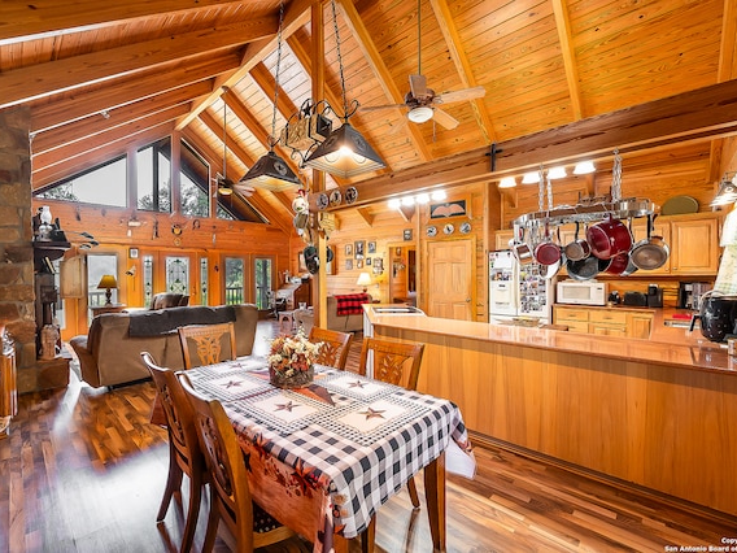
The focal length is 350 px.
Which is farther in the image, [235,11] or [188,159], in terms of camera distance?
[188,159]

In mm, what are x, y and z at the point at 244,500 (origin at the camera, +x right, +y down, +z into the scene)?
(-447, 803, 1263)

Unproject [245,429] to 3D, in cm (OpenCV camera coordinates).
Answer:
(-50, 62, 143)

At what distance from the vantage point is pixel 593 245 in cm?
279

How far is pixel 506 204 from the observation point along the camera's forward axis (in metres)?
6.32

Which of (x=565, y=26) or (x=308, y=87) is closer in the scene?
(x=565, y=26)

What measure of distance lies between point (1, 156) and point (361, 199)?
3673 millimetres

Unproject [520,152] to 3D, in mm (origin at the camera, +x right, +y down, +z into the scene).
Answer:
(1086, -886, 2564)

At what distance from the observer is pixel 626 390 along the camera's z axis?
2.24m

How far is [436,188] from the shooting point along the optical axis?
3.12 metres

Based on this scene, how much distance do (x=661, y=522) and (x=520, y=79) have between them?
14.9 feet

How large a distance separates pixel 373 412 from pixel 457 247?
5.50 metres

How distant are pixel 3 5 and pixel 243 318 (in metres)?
3.65

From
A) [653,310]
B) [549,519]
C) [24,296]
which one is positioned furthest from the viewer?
[653,310]

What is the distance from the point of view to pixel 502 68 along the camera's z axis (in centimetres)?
444

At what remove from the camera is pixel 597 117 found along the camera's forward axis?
2.23m

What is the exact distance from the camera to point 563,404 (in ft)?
8.07

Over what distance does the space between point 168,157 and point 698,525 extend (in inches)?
409

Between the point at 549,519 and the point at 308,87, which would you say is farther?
the point at 308,87

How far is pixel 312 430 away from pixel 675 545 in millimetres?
1951

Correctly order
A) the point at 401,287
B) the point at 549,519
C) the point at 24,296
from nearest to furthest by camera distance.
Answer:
the point at 549,519, the point at 24,296, the point at 401,287

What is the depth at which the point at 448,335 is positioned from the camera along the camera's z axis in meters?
3.00

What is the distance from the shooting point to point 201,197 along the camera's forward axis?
9.27 meters
